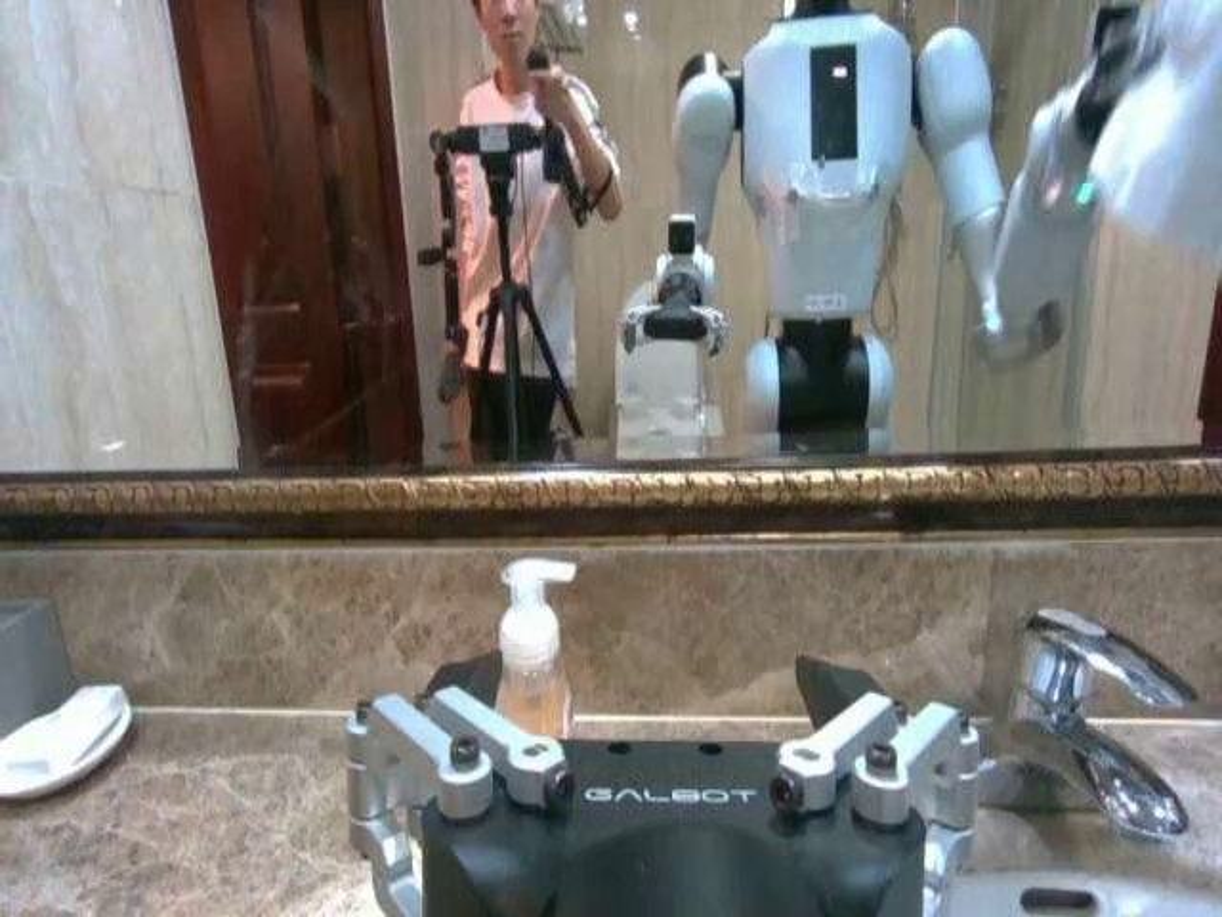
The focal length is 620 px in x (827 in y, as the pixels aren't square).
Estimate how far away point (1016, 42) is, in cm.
230.7
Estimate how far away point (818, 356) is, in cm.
105.0
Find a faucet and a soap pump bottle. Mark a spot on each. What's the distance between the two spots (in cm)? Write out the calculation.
Faucet: pixel (1041, 744), depth ≈ 39.2 cm
Soap pump bottle: pixel (531, 696), depth ≈ 39.8 cm
Gap in the image plane ≈ 32.7 cm
Depth gap = 39.8 - 39.2 = 0.6 cm
Distance = √(gap in the image plane² + depth gap²) = √(32.7² + 0.6²) = 32.7 cm
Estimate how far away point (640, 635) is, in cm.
50.0
